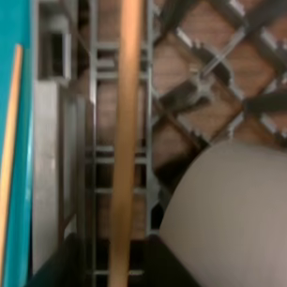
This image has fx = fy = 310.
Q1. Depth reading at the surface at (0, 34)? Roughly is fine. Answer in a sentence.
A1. From the viewpoint of this photo, the surface at (0, 34) is 20 centimeters away.

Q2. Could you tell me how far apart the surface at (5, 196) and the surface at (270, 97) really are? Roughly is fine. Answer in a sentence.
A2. The actual distance between the surface at (5, 196) and the surface at (270, 97) is close to 19 centimeters.

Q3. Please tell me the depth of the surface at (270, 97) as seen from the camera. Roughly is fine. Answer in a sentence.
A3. The surface at (270, 97) is at a depth of 20 centimeters.

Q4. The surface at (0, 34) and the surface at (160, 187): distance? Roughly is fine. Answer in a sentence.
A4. Going straight from the surface at (0, 34) to the surface at (160, 187) covers 15 centimeters.

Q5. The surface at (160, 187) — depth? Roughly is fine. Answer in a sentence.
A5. The surface at (160, 187) has a depth from the camera of 20 centimeters.

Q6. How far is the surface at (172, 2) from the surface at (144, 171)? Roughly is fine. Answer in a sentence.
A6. As the crow flies, the surface at (172, 2) to the surface at (144, 171) is 11 centimeters.

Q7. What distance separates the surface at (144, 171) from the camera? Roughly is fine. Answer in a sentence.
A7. Looking through the camera, the surface at (144, 171) is about 20 centimeters away.

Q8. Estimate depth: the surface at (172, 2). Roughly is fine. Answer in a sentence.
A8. Along the camera's viewing axis, the surface at (172, 2) is 20 centimeters out.

